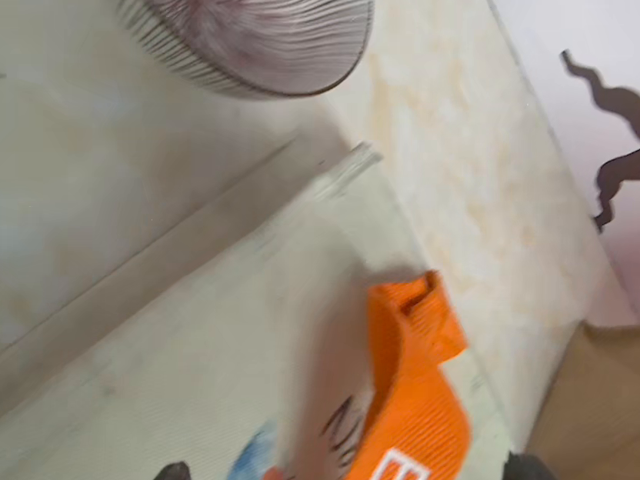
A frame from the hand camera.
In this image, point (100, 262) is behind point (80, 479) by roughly 2.8 cm.
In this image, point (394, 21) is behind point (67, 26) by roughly 13.5 cm.
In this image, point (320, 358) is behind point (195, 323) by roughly 3.6 cm.
